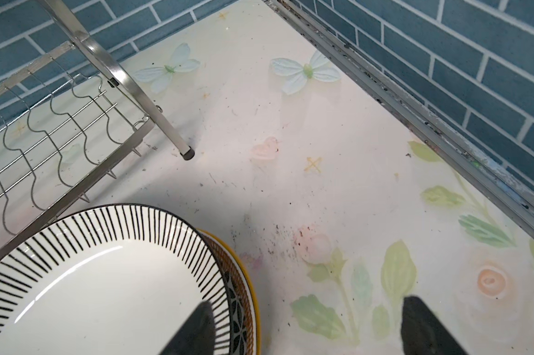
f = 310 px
Question: Tell me the up/down offset of the foremost plate at 74,312 relative to the end effector's line of sight in the wrist image. Report lengths in cm. Positive means up.
Answer: -17.4

Question: What's the distance from my viewpoint to the foremost plate at 74,312? Report lengths in cm.
Answer: 28.2

Question: What's the horizontal offset of the foremost plate at 74,312 from the tool tip in this view? Report lengths in cm. Use signs: + is right.
Answer: -20.8

